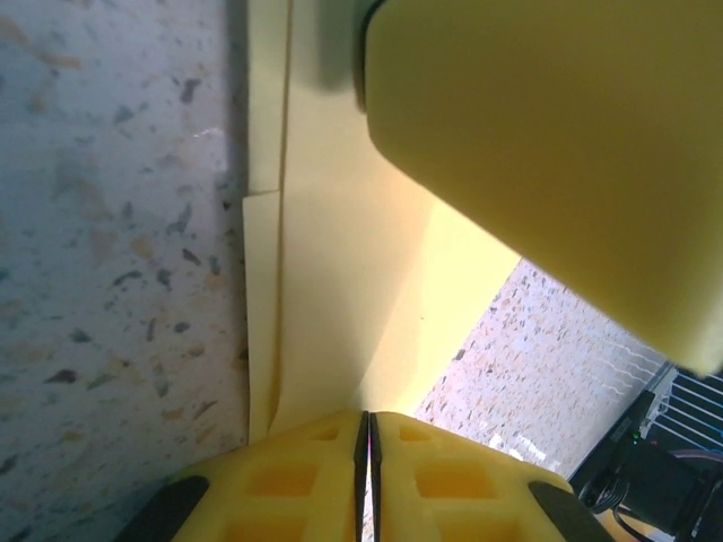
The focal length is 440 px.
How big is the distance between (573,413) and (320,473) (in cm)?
23.1

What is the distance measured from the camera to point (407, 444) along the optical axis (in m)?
0.07

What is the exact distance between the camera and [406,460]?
6.8 cm

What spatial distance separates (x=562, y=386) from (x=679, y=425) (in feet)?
1.95

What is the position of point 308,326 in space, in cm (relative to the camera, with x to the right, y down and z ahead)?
(-0.9, 0.9, 7.3)

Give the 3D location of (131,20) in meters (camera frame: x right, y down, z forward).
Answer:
(-0.021, -0.023, 0.041)

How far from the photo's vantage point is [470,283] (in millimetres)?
105

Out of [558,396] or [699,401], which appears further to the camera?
[699,401]

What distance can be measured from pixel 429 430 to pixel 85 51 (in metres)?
0.07

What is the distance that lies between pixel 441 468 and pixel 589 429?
0.30 meters

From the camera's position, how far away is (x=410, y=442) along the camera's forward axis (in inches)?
2.90

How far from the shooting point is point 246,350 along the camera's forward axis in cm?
6.6

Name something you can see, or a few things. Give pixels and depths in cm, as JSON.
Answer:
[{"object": "paper", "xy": [339, 282], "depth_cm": 7.4}]

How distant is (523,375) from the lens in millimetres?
160

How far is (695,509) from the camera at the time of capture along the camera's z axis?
354mm

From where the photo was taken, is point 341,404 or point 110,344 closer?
point 110,344

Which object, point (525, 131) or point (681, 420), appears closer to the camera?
point (525, 131)

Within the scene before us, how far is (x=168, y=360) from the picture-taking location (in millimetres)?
57
